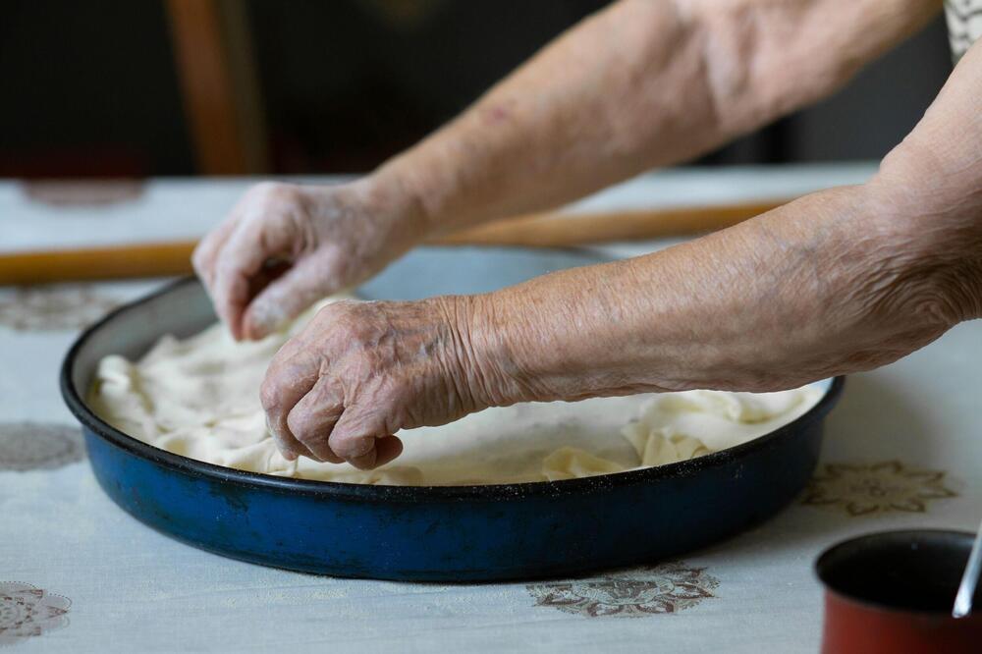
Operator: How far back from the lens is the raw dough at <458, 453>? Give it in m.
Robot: 0.89 metres, roughly.
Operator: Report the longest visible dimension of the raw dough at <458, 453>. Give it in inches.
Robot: 15 inches.
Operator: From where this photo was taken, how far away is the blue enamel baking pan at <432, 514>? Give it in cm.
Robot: Roughly 79 centimetres from the viewpoint.
